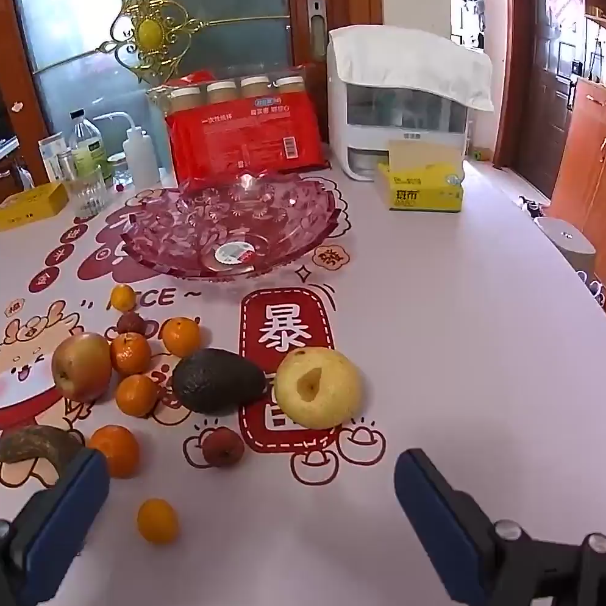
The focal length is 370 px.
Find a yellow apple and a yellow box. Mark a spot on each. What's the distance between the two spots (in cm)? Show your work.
Yellow apple: at (316, 384), depth ≈ 29.2 cm
Yellow box: at (38, 203), depth ≈ 66.0 cm
Difference across the image ≈ 61.0 cm
Depth difference = 66.0 - 29.2 = 36.8 cm
Total distance = sqrt(difference across the image^2 + depth difference^2) = sqrt(61.0^2 + 36.8^2) = 71.2 cm
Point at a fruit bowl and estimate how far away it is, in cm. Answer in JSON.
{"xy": [248, 225], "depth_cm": 53.7}
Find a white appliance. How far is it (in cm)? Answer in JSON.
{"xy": [397, 82], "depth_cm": 44.7}
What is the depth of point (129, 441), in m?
0.290
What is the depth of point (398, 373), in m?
0.343
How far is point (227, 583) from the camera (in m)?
0.234
